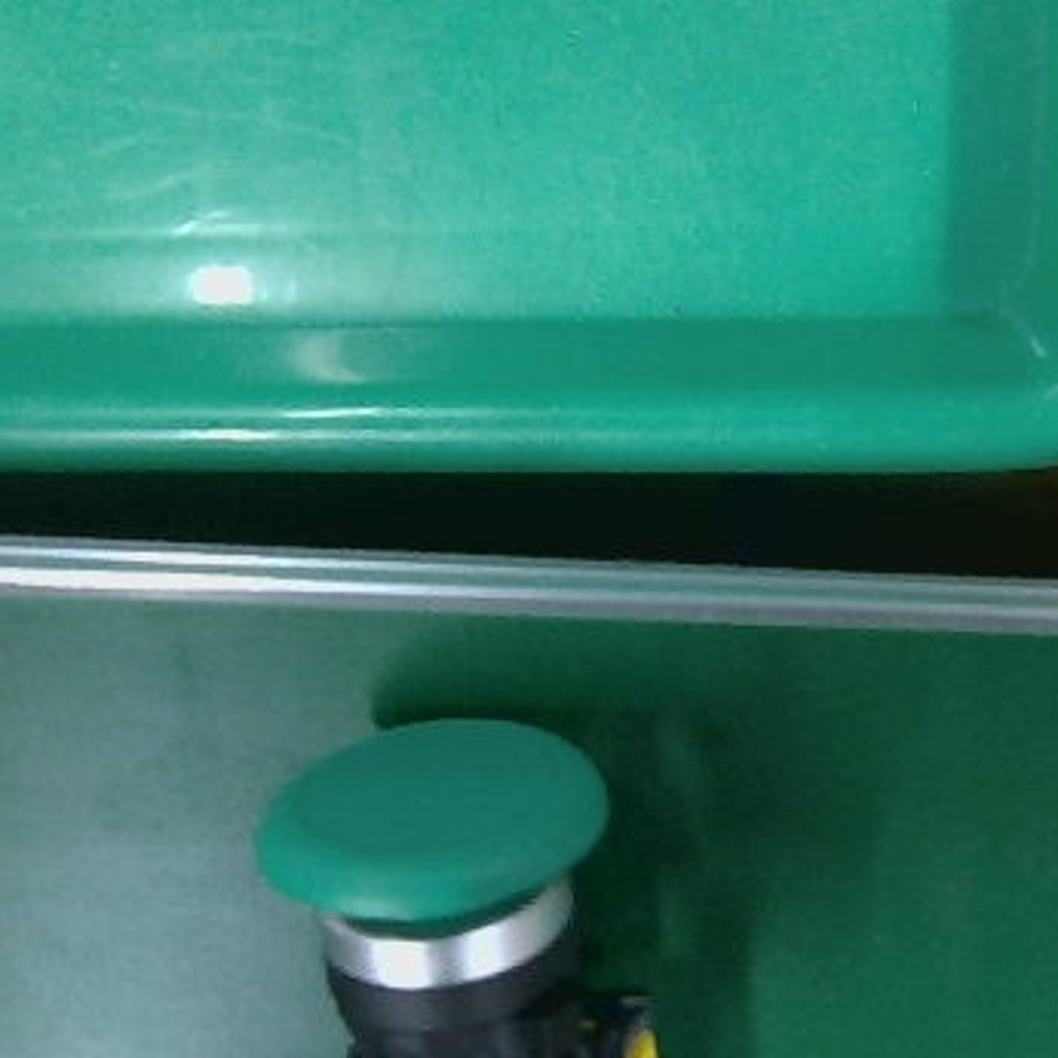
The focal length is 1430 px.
The estimate for the length of the green cap at (430, 823) is 1.6 inches.
